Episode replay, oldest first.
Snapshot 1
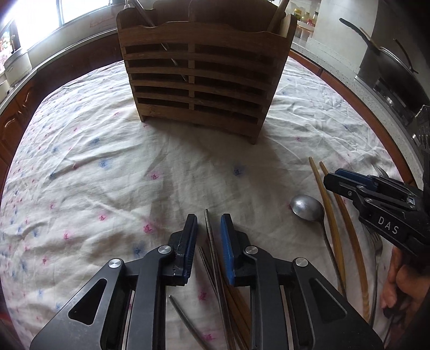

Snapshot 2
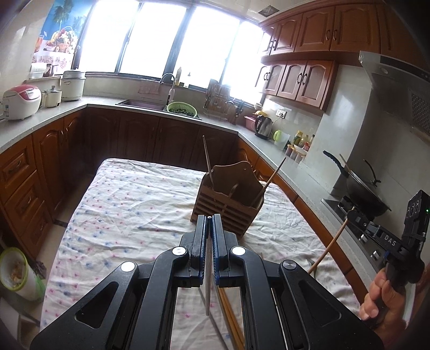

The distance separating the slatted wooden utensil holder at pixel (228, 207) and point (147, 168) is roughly 350 mm.
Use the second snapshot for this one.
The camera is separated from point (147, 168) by 576 mm.
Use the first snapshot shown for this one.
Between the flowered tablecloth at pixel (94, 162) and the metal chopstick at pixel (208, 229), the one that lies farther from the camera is the flowered tablecloth.
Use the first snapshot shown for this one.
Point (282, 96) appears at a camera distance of 236 mm.
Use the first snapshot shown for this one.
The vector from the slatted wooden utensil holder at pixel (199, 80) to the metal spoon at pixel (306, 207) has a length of 149 mm.
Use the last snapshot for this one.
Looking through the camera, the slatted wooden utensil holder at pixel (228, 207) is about 372 mm away.
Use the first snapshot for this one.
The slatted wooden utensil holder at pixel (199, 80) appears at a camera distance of 129 mm.
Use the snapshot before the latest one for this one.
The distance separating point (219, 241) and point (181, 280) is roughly 58 mm.
